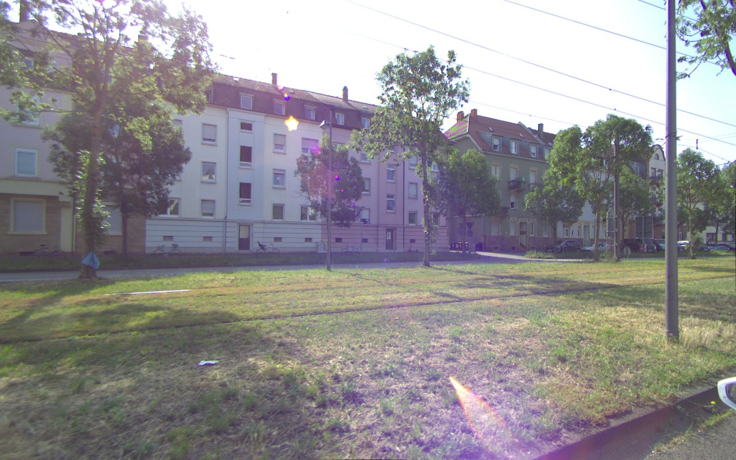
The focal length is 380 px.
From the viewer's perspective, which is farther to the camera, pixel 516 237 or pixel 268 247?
pixel 516 237

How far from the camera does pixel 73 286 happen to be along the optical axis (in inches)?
381

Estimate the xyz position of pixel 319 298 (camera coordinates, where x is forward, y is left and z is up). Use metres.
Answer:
(7.84, 1.06, -1.30)

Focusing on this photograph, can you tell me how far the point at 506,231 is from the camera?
162 ft

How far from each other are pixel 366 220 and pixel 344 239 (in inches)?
121

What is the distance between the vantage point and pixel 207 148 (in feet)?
105

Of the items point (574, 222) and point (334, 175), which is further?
point (574, 222)

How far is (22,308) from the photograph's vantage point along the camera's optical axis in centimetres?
672

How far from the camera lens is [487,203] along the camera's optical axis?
110ft

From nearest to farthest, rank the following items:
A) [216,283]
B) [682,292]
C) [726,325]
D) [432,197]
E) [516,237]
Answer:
[726,325], [682,292], [216,283], [432,197], [516,237]

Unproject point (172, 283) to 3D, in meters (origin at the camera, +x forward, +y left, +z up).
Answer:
(10.24, 5.37, -1.33)

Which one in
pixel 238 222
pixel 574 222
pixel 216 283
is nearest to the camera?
pixel 216 283

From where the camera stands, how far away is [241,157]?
3812 cm

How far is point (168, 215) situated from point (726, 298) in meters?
32.9

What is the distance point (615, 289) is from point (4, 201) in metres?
35.0

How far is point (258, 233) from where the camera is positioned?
33690mm

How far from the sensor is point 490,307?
6.85 m

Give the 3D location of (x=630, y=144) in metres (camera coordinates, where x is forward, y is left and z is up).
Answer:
(22.12, -15.24, 4.97)

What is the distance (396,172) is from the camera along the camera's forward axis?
134 ft

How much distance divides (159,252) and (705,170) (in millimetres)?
41163

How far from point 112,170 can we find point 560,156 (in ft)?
83.8

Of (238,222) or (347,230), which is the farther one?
(347,230)

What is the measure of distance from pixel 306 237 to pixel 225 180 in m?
8.80
